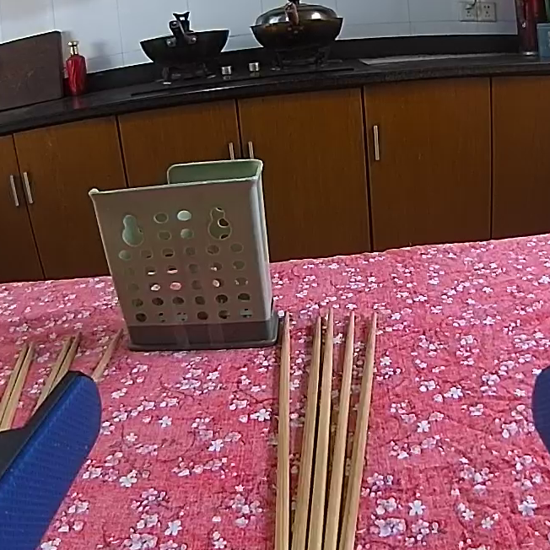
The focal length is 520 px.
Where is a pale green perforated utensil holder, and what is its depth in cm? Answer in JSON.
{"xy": [189, 257], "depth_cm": 38.9}
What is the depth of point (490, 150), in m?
1.606
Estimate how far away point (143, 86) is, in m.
1.760
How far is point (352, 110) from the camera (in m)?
1.536
